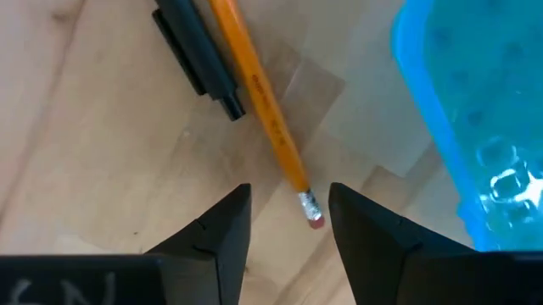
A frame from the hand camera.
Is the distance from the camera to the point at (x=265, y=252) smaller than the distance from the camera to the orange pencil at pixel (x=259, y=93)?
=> no
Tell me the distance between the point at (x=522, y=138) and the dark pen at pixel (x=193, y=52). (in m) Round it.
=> 0.13 m
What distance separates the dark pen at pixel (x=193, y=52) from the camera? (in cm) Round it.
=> 9 cm
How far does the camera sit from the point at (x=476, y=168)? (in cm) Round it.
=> 11 cm
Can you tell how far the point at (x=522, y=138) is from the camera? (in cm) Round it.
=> 11 cm
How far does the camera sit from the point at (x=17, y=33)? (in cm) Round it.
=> 9 cm
